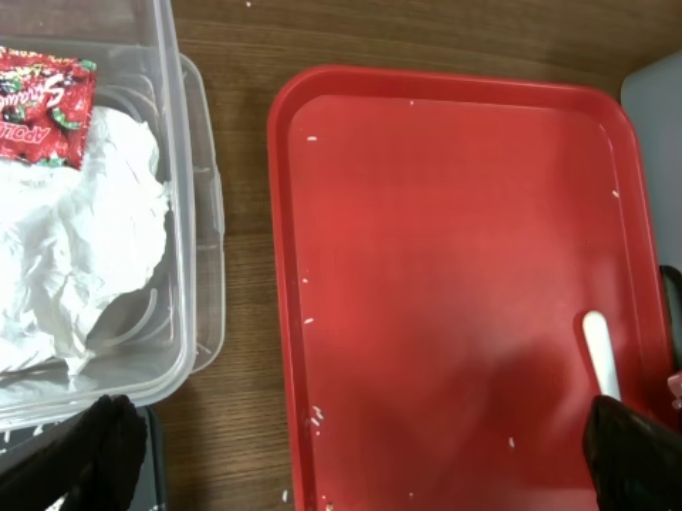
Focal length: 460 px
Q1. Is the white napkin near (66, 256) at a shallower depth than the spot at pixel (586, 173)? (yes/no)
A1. Yes

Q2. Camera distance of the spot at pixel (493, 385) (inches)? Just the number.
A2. 12.3

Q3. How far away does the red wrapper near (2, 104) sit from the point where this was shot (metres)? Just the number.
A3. 0.232

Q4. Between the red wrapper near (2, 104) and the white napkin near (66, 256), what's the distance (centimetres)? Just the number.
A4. 8.4

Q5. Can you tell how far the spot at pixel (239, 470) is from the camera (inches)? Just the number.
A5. 10.5

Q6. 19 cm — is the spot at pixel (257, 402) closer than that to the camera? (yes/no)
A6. No

